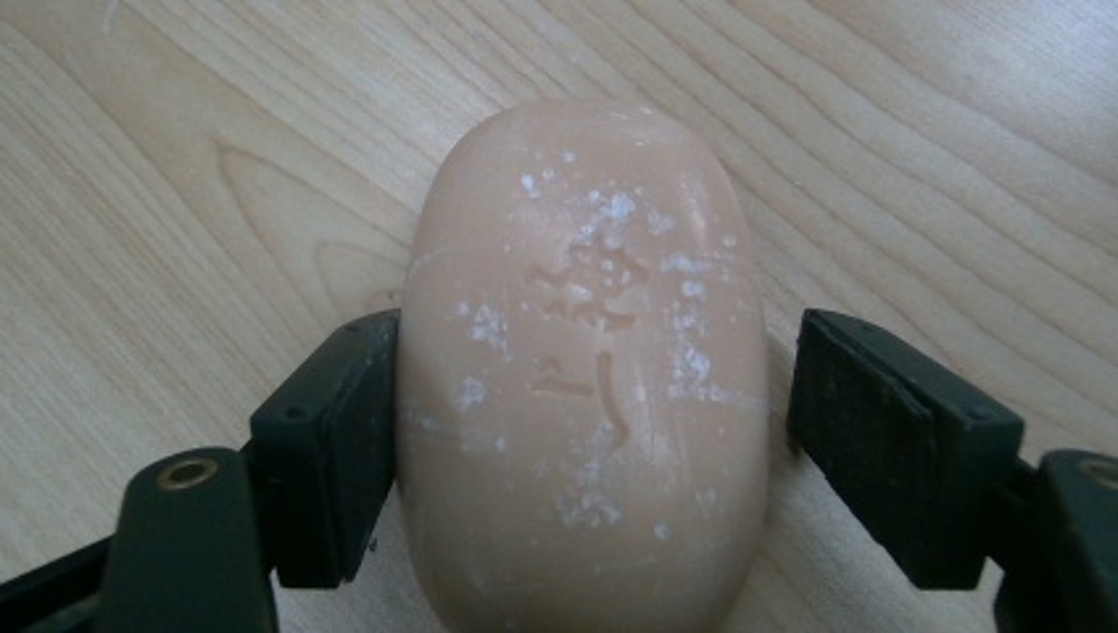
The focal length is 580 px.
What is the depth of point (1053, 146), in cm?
11.7
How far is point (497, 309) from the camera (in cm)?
7.2
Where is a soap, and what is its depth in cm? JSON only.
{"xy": [584, 410], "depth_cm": 6.8}
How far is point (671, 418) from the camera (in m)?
0.068
